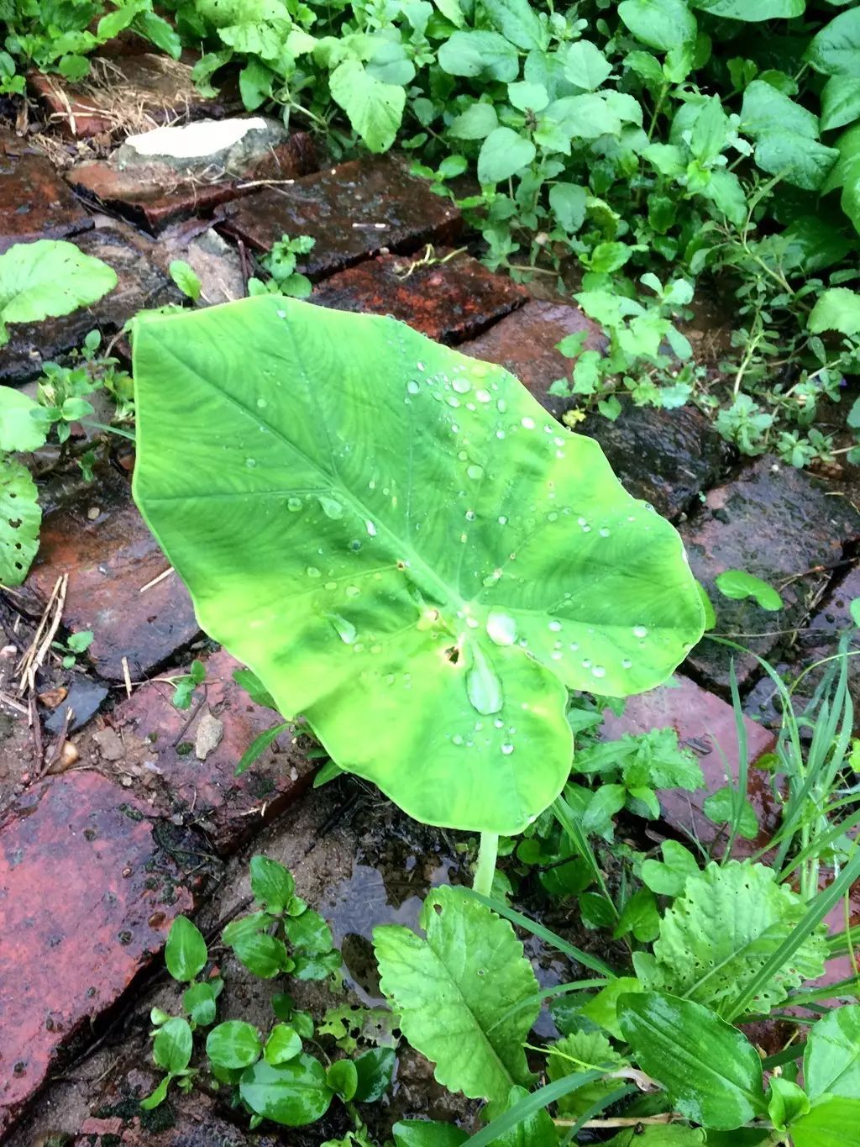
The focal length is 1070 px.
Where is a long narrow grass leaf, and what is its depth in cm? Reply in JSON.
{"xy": [545, 933], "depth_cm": 56.3}
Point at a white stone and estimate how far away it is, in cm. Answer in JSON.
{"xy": [195, 138], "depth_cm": 101.9}
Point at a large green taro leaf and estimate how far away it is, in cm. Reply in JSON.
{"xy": [401, 549], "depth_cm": 56.2}
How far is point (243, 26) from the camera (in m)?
1.016
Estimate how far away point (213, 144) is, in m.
1.013
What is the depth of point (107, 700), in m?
0.708
